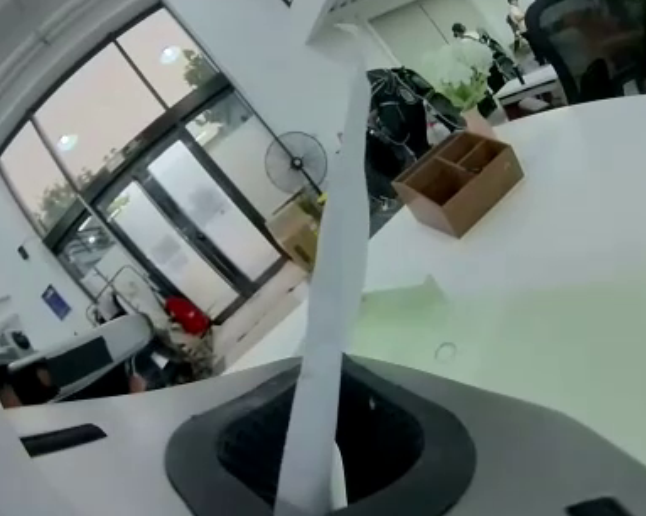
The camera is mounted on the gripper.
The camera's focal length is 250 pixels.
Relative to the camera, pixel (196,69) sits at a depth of 280cm.
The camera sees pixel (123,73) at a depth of 250cm.
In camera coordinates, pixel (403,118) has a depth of 195cm.
